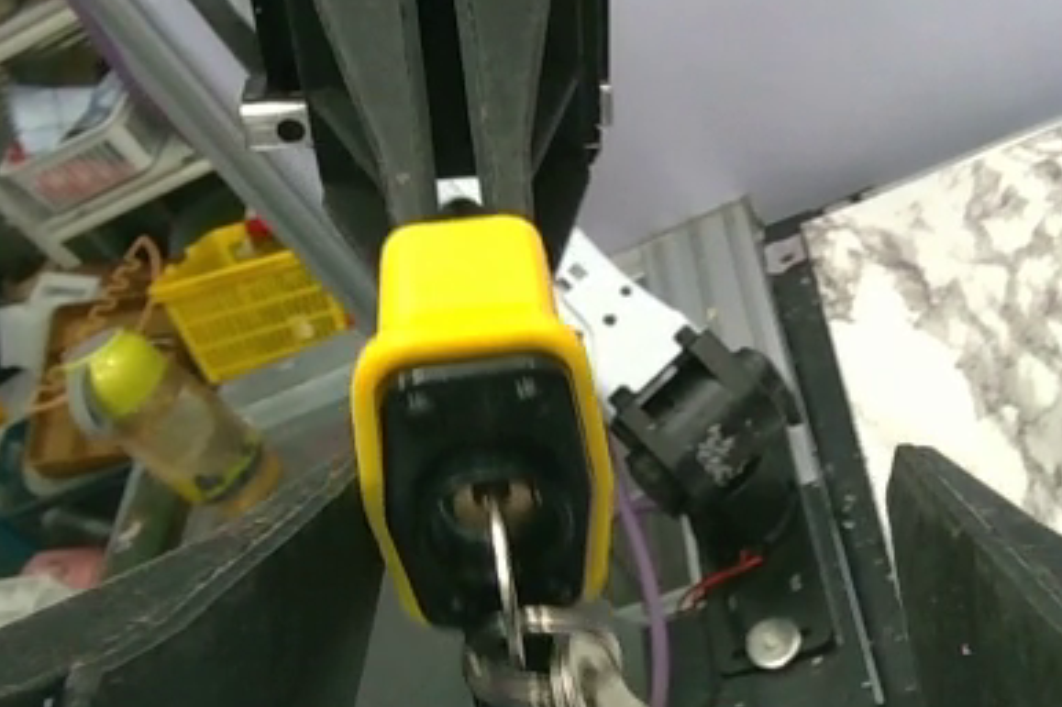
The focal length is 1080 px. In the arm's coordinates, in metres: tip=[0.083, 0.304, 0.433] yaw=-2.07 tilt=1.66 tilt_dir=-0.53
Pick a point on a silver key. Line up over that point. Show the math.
Silver key: at (579, 694)
Where the gripper would land: (637, 473)
Error right in the image ~ -0.009 m
Error up in the image ~ -0.030 m
Image right, in the arm's axes = (cos(yaw), sin(yaw)) = (cos(-2.07), sin(-2.07)) = (-0.479, -0.878)
Image up, in the arm's axes = (-sin(yaw), cos(yaw)) = (0.878, -0.479)
Move = error right * image right + error up * image up = -0.009 * (-0.479, -0.878) + (-0.030) * (0.878, -0.479) = (-0.022, 0.022) m
Goal = tip + move = (0.083, 0.304) + (-0.022, 0.022) = (0.061, 0.326) m
Distance to move = sqrt((-0.022)**2 + 0.022**2) = 0.031 m
Already lined up (within 0.02 m)? 0.031 >= 0.02, so no
